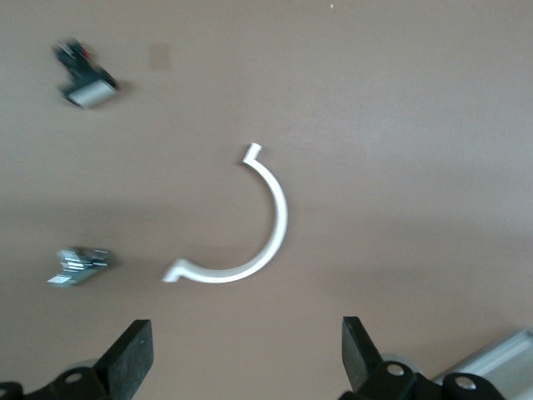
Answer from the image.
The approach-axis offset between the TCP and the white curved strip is 0.219 m.
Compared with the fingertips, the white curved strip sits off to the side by 0.089 m left.
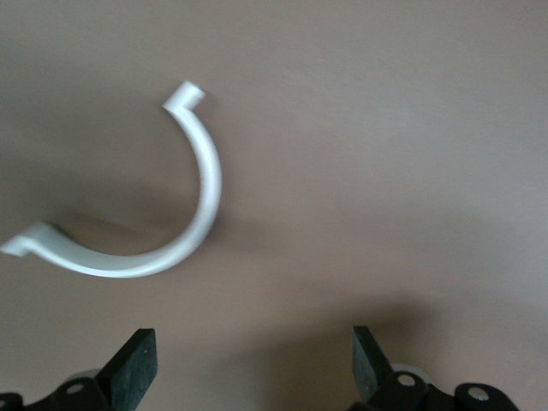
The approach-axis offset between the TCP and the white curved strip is 0.098 m.
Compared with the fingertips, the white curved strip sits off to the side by 0.176 m left.
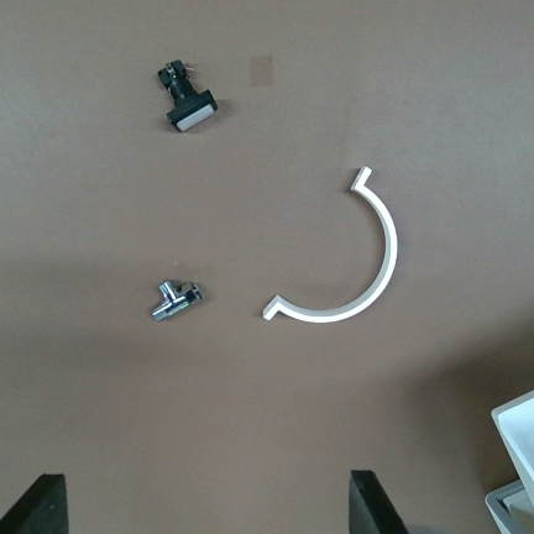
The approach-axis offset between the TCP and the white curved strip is 0.368 m.
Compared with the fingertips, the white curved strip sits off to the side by 0.052 m right.
